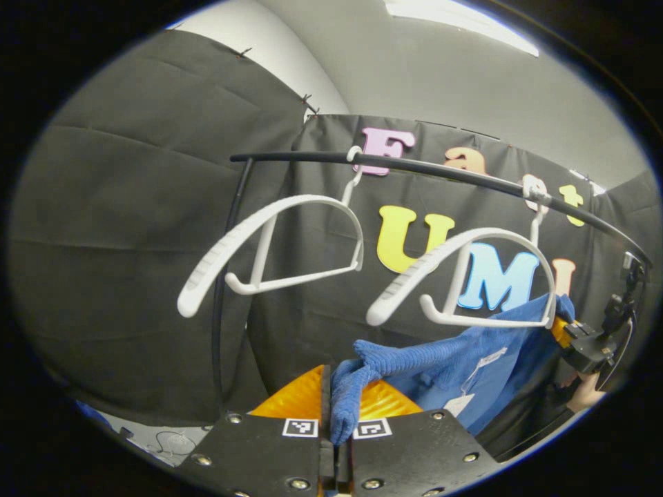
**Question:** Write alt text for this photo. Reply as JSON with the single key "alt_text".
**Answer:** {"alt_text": "Fisheye view of a gripper holding blue fabric near a clothes rack, with colorful letters on a black backdrop behind it."}

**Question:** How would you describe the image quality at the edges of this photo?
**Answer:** The view is a strongly curved fisheye image that fades to black at the corners.

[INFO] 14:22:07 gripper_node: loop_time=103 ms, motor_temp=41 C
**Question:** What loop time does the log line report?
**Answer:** 103 ms

**Question:** Say which is nearer to the lens: the surface at [514, 190] or the surface at [247, 353].
**Answer:** The surface at [514, 190]

**Question:** Do you think the black curved rail near [445, 172] or the surface at [416, 294] is closer to the camera?
**Answer:** The black curved rail near [445, 172]

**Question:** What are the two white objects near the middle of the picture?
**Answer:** Clothes hangers

**Question:** what's the real distance the surface at [251, 383] to the black curved rail near [445, 172]
(Unit: millimeters)
**Answer:** Approx. 1310 millimeters

